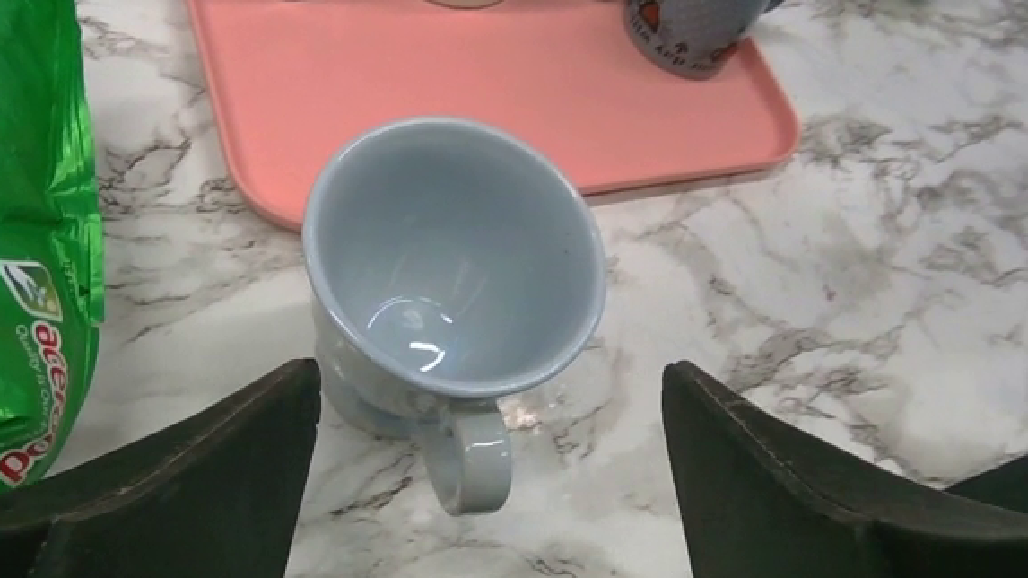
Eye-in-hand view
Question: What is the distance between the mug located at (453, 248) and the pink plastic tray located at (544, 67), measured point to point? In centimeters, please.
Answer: Best guess: 17.1 cm.

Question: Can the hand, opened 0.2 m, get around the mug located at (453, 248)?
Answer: yes

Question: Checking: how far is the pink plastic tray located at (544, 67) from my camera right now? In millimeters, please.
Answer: Somewhere near 366 mm.

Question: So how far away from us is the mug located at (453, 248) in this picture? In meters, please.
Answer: Its depth is about 0.233 m.

